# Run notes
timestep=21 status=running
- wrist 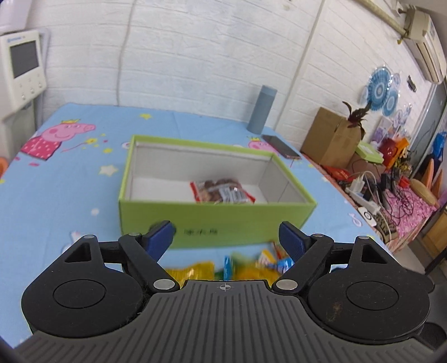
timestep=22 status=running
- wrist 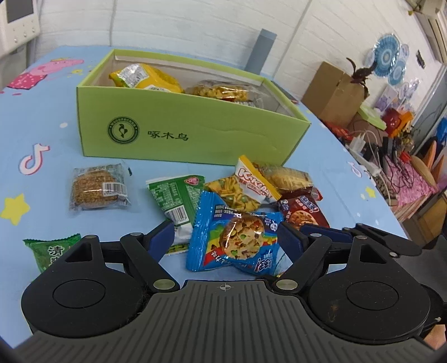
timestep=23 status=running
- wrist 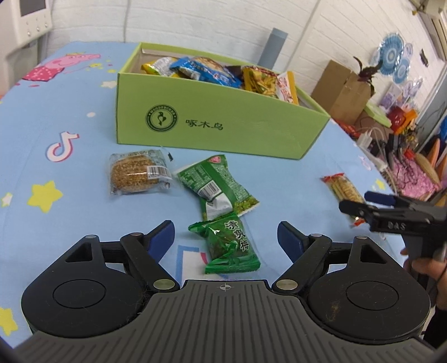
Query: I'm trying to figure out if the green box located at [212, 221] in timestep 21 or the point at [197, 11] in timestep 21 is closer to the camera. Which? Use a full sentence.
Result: Weighing the green box located at [212, 221] in timestep 21 against the point at [197, 11] in timestep 21 for camera distance, the nearer is the green box located at [212, 221] in timestep 21.
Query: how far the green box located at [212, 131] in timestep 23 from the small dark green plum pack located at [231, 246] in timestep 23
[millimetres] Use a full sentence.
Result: distance from the green box located at [212, 131] in timestep 23 to the small dark green plum pack located at [231, 246] in timestep 23 is roughly 143 millimeters
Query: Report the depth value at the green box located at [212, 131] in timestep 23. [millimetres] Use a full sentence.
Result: In camera coordinates, the green box located at [212, 131] in timestep 23 has a depth of 248 millimeters.
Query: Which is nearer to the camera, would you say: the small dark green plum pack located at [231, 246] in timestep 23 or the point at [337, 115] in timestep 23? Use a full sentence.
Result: Of the small dark green plum pack located at [231, 246] in timestep 23 and the point at [337, 115] in timestep 23, the camera is closer to the small dark green plum pack located at [231, 246] in timestep 23.
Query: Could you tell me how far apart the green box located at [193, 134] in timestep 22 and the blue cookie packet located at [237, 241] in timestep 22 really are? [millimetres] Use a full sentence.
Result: As the crow flies, the green box located at [193, 134] in timestep 22 to the blue cookie packet located at [237, 241] in timestep 22 is 127 millimeters.
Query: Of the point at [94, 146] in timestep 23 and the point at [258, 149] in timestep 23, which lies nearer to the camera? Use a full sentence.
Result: Depth-wise, of the point at [94, 146] in timestep 23 and the point at [258, 149] in timestep 23, the nearer is the point at [94, 146] in timestep 23.
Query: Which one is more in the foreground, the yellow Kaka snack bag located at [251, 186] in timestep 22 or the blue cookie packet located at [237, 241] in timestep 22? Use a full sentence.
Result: For the yellow Kaka snack bag located at [251, 186] in timestep 22 versus the blue cookie packet located at [237, 241] in timestep 22, closer to the camera is the blue cookie packet.
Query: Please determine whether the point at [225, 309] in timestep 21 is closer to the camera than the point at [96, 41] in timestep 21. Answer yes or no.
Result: Yes
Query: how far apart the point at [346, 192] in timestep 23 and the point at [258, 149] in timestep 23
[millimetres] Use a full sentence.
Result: A straight line from the point at [346, 192] in timestep 23 to the point at [258, 149] in timestep 23 would be 155 millimeters long.
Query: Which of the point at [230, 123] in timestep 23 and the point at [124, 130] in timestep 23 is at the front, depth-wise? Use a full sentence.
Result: In the depth comparison of the point at [230, 123] in timestep 23 and the point at [124, 130] in timestep 23, the closer one is the point at [124, 130] in timestep 23.
